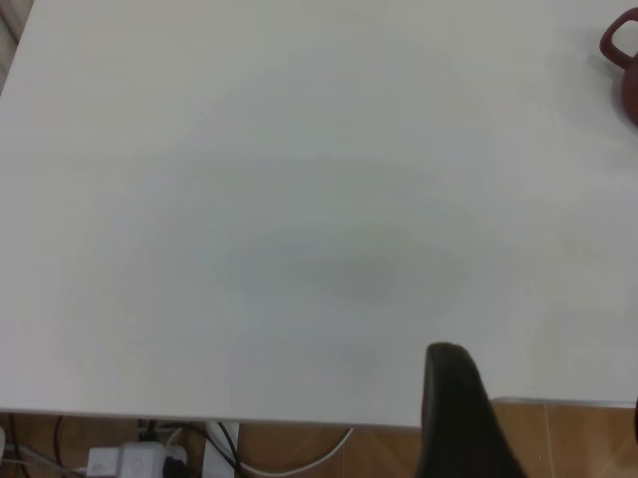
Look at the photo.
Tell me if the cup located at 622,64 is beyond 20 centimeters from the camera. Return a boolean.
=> True
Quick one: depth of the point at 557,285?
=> Relative to the camera, the point at 557,285 sits at a depth of 49.8 centimeters.
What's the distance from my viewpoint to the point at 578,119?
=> The point at 578,119 is at a depth of 56.6 centimeters.
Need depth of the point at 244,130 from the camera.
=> The camera depth at the point at 244,130 is 55.8 centimeters.
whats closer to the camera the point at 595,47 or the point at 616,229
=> Comparing how far the point at 595,47 and the point at 616,229 are from the camera, the nearer is the point at 616,229.
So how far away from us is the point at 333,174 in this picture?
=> Along the camera's viewing axis, the point at 333,174 is 54.0 centimeters out.
